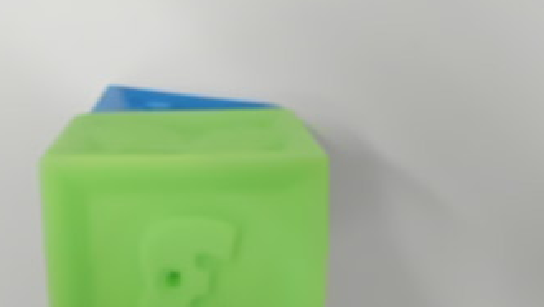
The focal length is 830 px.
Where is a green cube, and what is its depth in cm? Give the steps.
Location: (187, 218)
Opposite edges: (49, 263), (326, 261)
Size in pixels = sqrt((326 - 49)**2 + (263 - 261)**2) = 277 px
Real size ~ 5.4 cm
Distance = focal length * real size / size in pixels = 830 * 5.4 / 277 = 16.2 cm
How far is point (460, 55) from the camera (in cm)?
25.2
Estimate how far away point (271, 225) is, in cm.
16.2
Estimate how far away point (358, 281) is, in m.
0.273
